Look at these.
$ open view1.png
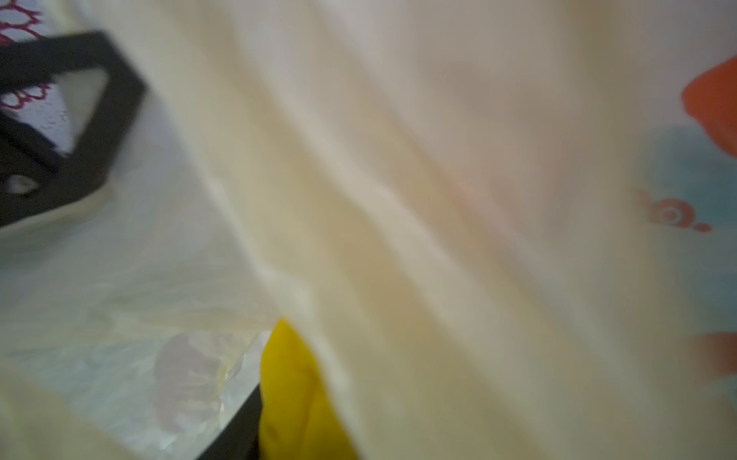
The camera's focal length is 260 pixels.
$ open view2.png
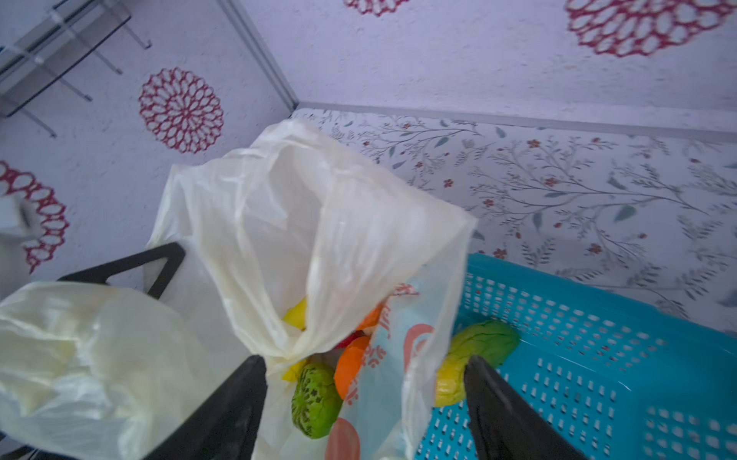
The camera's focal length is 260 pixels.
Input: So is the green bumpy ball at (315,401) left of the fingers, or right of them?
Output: left
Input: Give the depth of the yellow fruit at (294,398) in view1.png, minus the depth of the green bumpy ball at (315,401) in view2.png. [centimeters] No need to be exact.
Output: -22 cm
